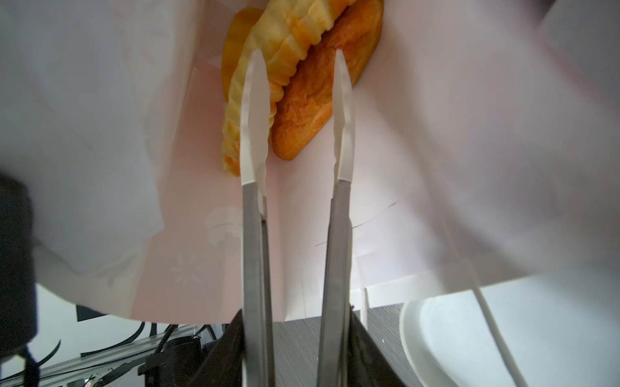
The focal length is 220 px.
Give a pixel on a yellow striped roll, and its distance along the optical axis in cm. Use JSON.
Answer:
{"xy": [289, 37], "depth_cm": 14.2}

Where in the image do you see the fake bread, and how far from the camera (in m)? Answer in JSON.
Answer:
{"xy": [301, 86], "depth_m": 0.168}

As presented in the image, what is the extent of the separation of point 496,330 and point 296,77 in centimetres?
19.6

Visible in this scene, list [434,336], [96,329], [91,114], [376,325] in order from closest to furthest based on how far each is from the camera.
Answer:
[91,114]
[434,336]
[376,325]
[96,329]

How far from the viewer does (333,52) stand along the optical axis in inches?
5.90

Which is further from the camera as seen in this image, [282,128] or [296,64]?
[282,128]

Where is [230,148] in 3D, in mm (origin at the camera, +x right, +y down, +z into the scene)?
(-55, -37, 181)

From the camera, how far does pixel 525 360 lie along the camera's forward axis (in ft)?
0.354

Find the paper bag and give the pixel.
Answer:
(201,201)

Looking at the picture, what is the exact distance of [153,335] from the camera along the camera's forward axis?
63.2 cm

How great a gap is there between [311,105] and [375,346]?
5.94 inches

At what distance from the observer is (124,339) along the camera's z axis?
23.98 inches

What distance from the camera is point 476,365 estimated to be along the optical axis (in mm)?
124

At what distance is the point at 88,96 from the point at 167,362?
39.7 centimetres

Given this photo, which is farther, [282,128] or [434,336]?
[282,128]

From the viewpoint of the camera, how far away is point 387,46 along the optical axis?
0.158 meters

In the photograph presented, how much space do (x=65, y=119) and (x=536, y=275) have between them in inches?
7.84

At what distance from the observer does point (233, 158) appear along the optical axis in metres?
0.186

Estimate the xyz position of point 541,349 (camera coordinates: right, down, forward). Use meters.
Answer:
(0.117, 0.069, 0.104)

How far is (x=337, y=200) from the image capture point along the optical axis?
0.290 ft
